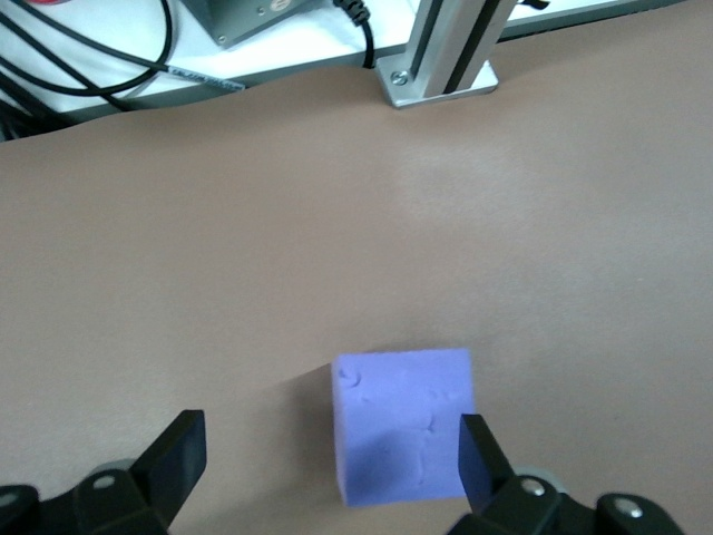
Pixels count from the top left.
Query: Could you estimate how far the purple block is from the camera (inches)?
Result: 7
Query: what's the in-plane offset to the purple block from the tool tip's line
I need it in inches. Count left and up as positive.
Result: -1, +0
